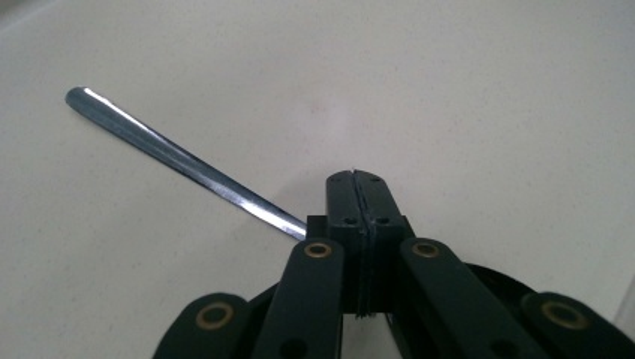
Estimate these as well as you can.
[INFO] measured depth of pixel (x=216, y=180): 12.0 centimetres
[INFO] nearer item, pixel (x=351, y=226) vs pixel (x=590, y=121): pixel (x=351, y=226)
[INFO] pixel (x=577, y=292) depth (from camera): 11.2 centimetres
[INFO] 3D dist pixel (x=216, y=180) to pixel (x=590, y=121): 15.7 centimetres
